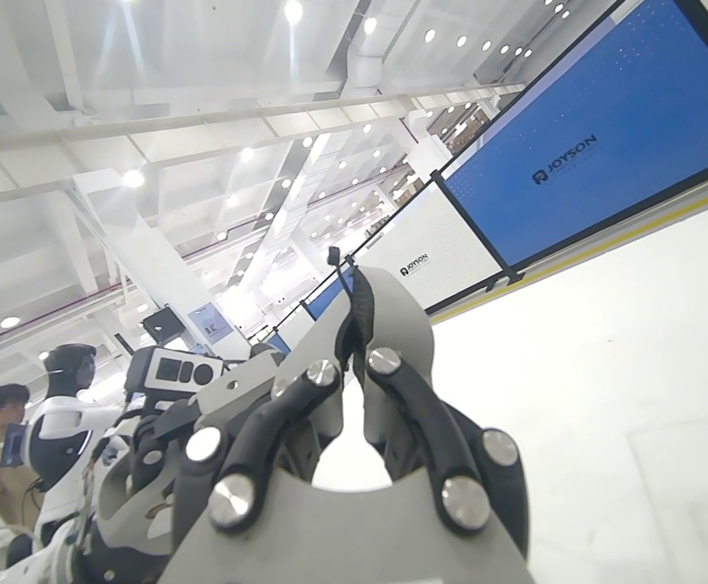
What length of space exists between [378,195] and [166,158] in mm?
5869

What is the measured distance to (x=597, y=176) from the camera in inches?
72.09

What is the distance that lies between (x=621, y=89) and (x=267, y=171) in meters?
7.582

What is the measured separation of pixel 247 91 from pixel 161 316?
5.337 m

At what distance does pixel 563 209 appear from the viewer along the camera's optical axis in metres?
2.004

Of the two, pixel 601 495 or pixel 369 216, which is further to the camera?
pixel 369 216

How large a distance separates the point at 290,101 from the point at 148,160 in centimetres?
379.6

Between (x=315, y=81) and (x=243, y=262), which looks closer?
(x=315, y=81)

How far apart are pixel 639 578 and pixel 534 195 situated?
2.369 metres

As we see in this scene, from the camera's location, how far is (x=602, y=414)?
0.218 meters

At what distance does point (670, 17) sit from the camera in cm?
141.6

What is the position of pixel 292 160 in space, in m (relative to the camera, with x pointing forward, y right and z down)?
(8.296, -1.602, -3.579)

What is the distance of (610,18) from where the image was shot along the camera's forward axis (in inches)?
60.54

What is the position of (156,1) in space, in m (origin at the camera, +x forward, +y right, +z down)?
(4.776, -3.053, -4.515)

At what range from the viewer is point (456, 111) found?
32.573 ft

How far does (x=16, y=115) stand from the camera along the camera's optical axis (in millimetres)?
4811

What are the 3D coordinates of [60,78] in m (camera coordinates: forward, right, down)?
(4.891, -4.643, -3.388)

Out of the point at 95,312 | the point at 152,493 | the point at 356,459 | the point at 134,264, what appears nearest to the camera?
the point at 152,493

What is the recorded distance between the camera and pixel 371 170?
384.07 inches

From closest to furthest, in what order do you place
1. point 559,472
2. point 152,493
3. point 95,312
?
point 152,493, point 559,472, point 95,312

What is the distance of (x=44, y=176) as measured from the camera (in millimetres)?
4830

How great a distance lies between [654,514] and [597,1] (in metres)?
13.053

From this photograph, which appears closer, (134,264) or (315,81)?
(134,264)
